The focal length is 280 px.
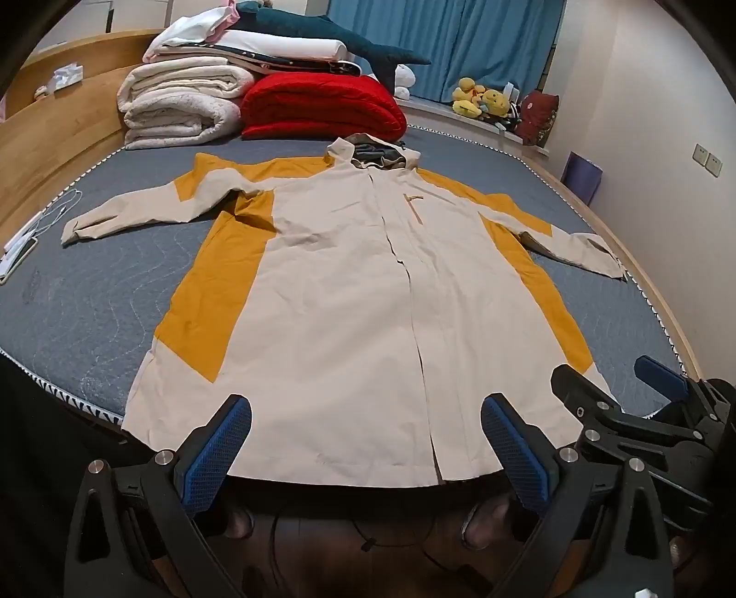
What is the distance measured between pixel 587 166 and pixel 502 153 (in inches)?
20.27

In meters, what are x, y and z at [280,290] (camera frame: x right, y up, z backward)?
(-0.106, 0.026, -0.339)

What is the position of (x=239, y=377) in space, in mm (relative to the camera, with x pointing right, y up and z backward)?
(-124, -66, -253)

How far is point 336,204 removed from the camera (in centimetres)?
49.7

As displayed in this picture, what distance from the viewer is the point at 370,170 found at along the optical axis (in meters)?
0.641

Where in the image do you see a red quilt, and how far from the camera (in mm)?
(317,108), 742 mm

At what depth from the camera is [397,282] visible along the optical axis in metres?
0.366

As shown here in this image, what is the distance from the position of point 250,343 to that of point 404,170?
0.582 metres

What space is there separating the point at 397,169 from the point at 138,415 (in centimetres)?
72.3

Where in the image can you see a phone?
[30, 241]

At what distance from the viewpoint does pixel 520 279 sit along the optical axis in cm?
44.1

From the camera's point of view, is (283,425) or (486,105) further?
(486,105)

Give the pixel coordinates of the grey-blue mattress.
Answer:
(83, 294)

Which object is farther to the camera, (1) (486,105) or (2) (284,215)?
(1) (486,105)

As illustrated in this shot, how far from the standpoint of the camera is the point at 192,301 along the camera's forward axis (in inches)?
11.62

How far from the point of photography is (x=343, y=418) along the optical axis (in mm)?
244

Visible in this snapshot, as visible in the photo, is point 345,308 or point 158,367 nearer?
point 158,367

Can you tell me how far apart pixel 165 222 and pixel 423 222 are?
1.636 ft

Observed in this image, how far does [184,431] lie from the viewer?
0.200 metres

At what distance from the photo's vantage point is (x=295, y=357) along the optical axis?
0.281 m
